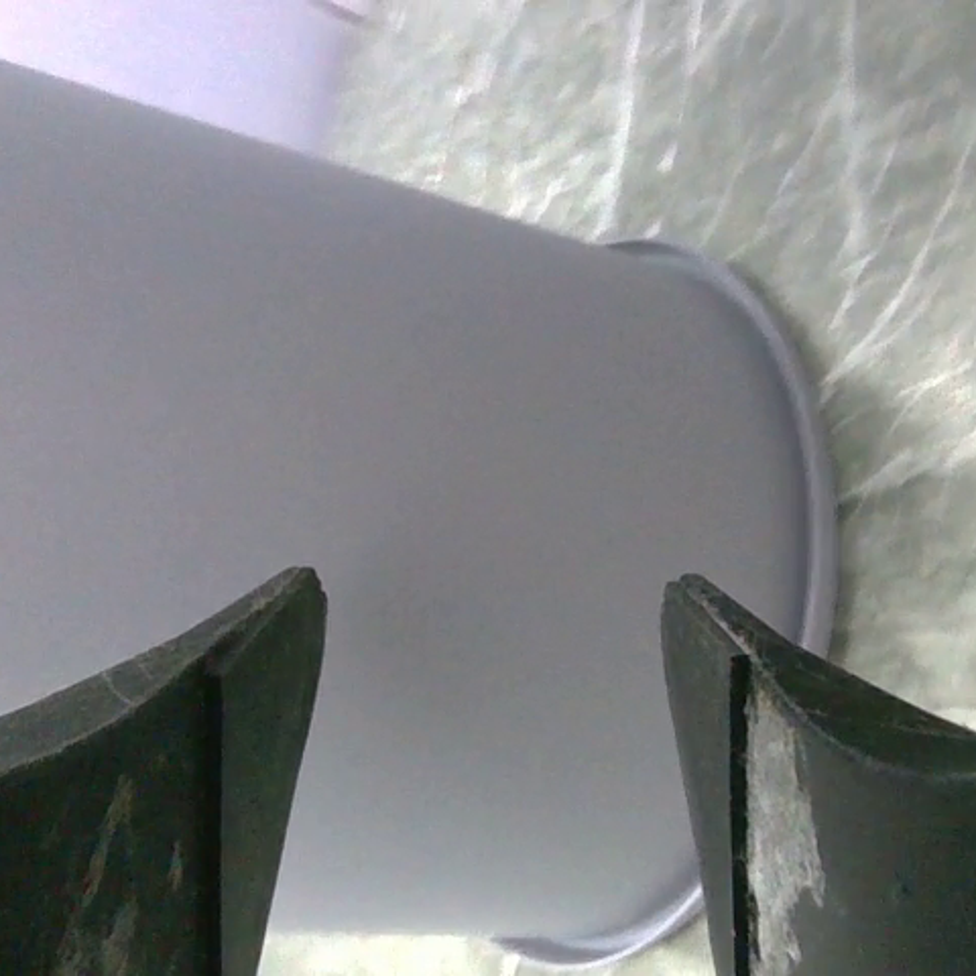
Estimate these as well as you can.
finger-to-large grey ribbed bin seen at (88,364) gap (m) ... 0.089
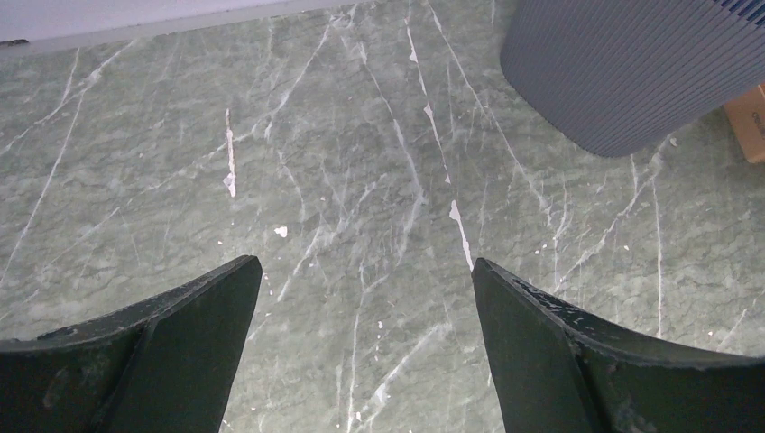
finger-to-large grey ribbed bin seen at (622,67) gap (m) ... 0.294
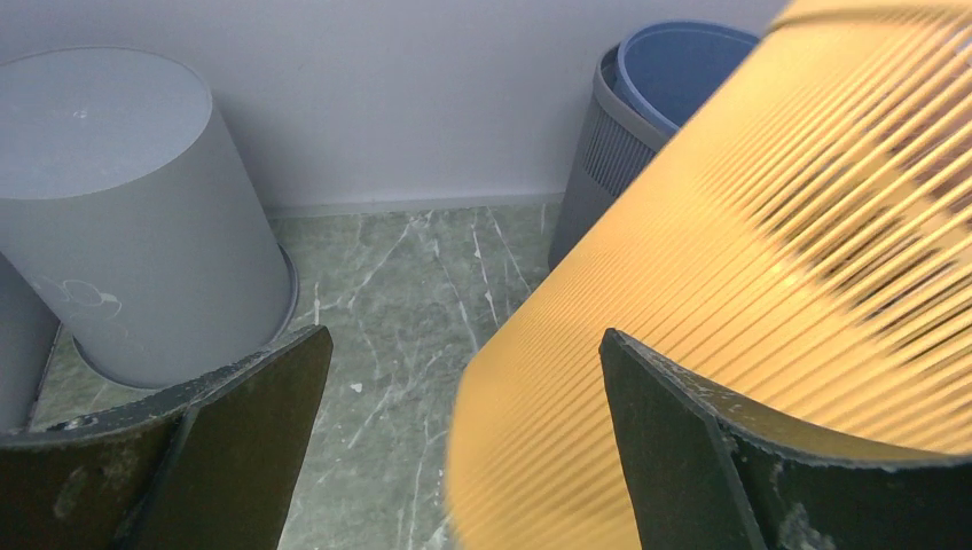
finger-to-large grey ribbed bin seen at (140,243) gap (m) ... 0.364
